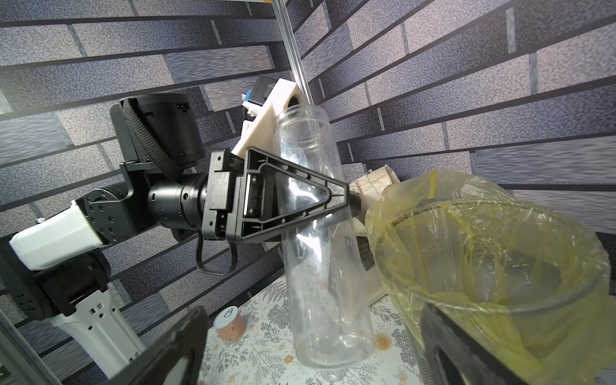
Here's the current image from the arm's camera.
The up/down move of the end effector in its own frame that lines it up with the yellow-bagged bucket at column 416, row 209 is 4.5 in down.
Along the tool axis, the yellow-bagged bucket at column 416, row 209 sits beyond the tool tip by 11.3 in.
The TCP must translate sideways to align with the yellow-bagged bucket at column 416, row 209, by 7.6 in to the right.
